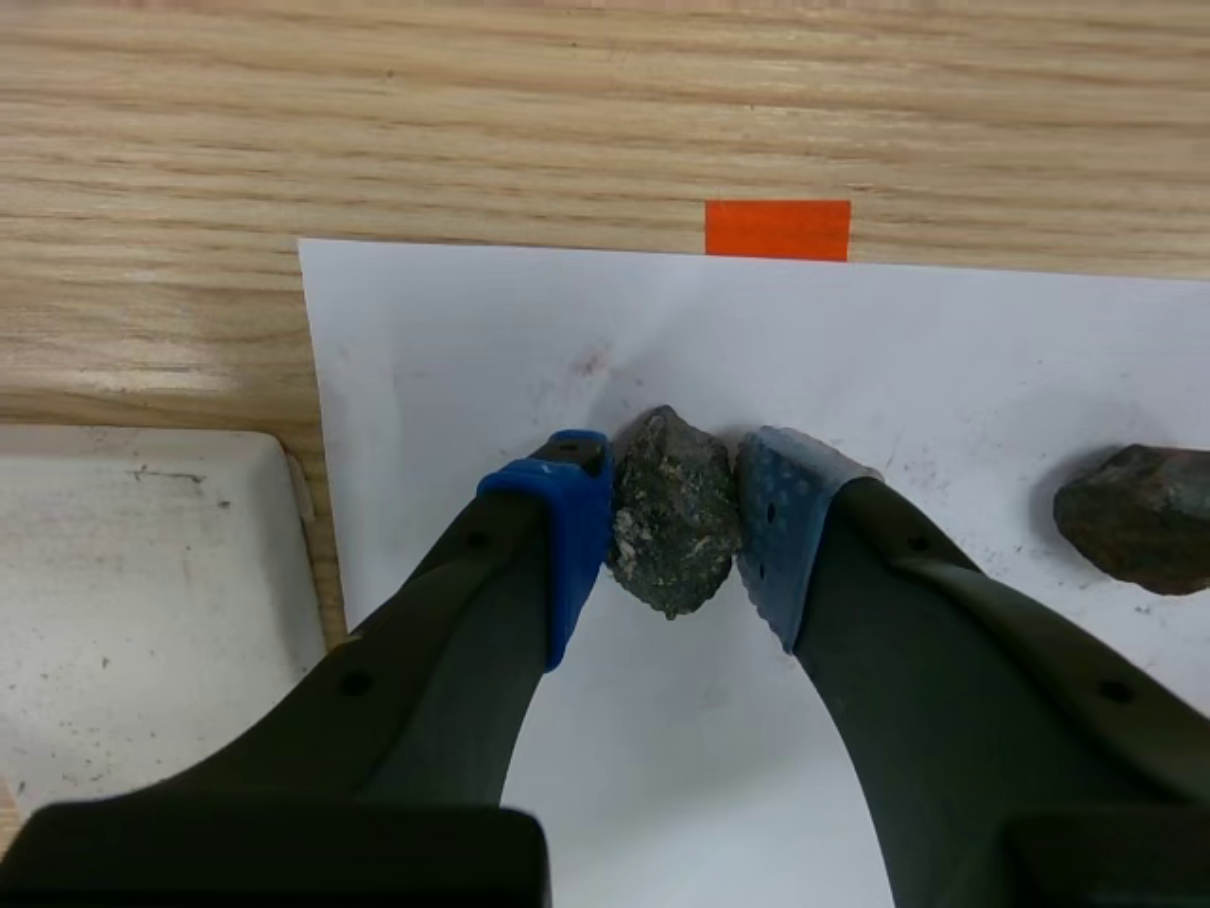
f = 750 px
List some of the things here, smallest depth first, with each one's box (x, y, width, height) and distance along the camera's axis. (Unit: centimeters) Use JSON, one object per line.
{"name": "orange tape piece", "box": [705, 201, 146, 60], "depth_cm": 10.3}
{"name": "white tray", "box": [0, 426, 323, 389], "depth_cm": 11.6}
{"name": "white paper sheet", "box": [299, 240, 911, 668], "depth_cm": 14.9}

